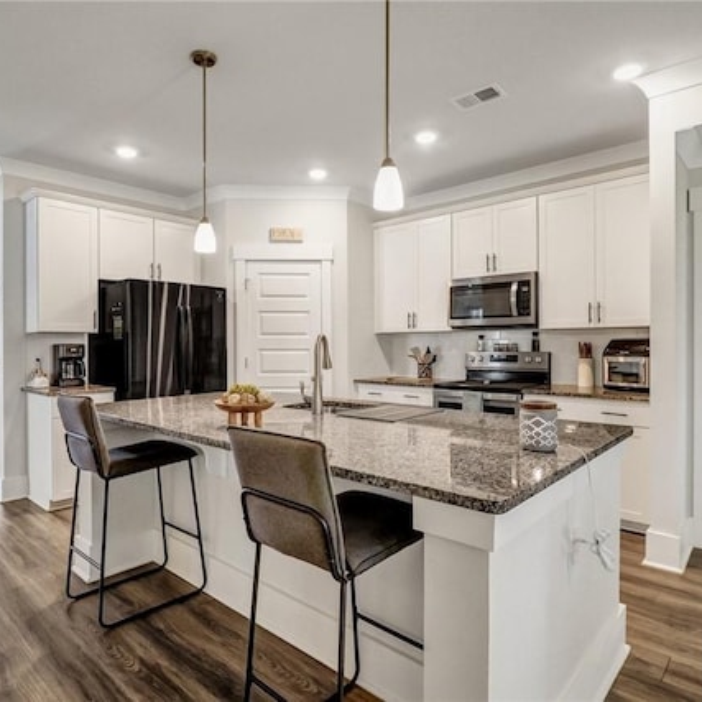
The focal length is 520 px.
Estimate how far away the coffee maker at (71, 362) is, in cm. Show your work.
Edge pixels: (68, 343), (68, 387)
True size ≈ 36.3 cm
Apparent size = 387 - 343 = 44 px
Depth = focal length * true size / apparent size = 520 * 36.3 / 44 = 429.0 cm
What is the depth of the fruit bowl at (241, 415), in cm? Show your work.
Edge pixels: (215, 402), (274, 404)
True size ≈ 22.7 cm
Apparent size = sqrt((274 - 215)^2 + (404 - 402)^2) = 59 px
Depth = focal length * true size / apparent size = 520 * 22.7 / 59 = 200.1 cm
